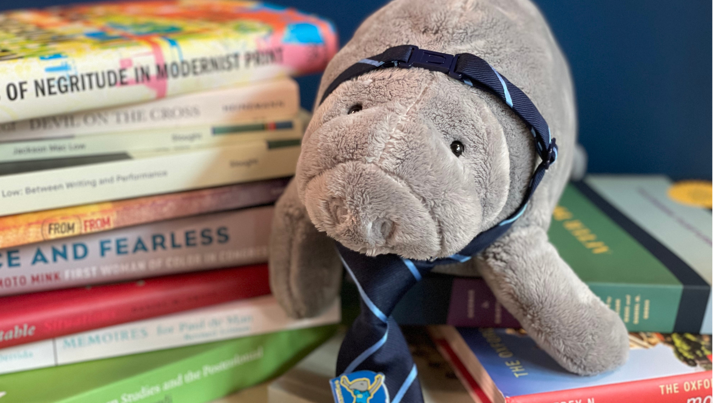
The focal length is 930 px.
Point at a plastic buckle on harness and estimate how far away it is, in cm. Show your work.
Pixel: (433, 62)
Endpoints: (399, 62), (462, 75)
Size in the image = √((462 - 399)² + (75 - 62)²) = 64 px
True size ≈ 3.2 cm
Depth = focal length × true size / size in the image = 930 × 3.2 / 64 = 46.5 cm
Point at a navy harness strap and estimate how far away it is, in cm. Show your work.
Pixel: (484, 81)
Endpoints: (401, 45), (542, 175)
Size in the image = √((542 - 401)² + (175 - 45)²) = 192 px
True size ≈ 9.8 cm
Depth = focal length × true size / size in the image = 930 × 9.8 / 192 = 47.5 cm
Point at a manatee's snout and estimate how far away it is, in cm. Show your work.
Pixel: (370, 211)
Endpoints: (307, 184), (438, 239)
Size in the image = √((438 - 307)² + (239 - 184)²) = 142 px
True size ≈ 6.7 cm
Depth = focal length × true size / size in the image = 930 × 6.7 / 142 = 43.9 cm
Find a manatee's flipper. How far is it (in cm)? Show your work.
Pixel: (553, 303)
Endpoints: (496, 242), (614, 367)
Size in the image = √((614 - 496)² + (367 - 242)²) = 172 px
True size ≈ 9.4 cm
Depth = focal length × true size / size in the image = 930 × 9.4 / 172 = 50.8 cm
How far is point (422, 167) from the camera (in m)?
0.431
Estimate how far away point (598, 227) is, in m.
0.651
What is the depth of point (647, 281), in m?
0.566
